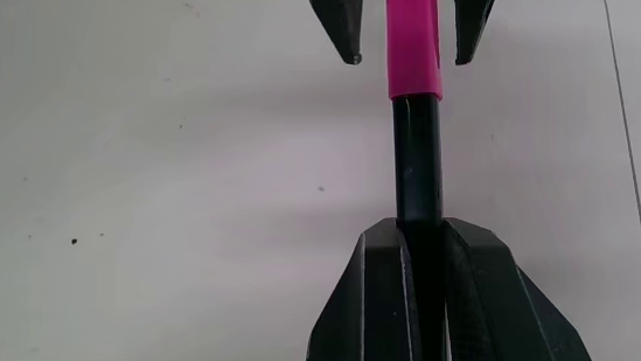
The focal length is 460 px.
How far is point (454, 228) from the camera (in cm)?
9.0
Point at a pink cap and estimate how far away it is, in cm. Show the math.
Pixel: (413, 71)
Opposite edges: (387, 20), (436, 18)
Apparent size = √((436 - 387)² + (20 - 18)²) = 49 px
True size ≈ 1.1 cm
Depth = focal length · true size / apparent size = 460 · 1.1 / 49 = 10.3 cm
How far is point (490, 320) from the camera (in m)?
0.063
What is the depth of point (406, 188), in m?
0.096
